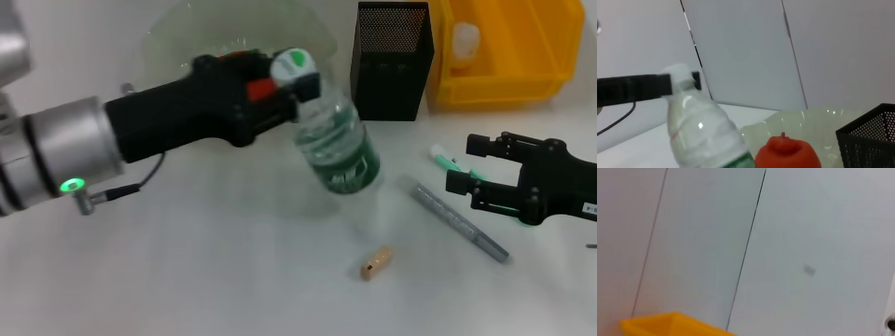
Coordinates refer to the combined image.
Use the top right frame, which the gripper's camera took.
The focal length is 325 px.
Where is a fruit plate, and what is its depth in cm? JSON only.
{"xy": [825, 119], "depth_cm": 51.6}
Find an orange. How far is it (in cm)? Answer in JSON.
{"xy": [790, 157], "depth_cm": 40.6}
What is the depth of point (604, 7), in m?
0.83
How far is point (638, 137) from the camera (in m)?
0.87
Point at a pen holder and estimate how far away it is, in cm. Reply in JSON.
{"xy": [873, 160], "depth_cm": 27.6}
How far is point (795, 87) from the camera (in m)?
0.68
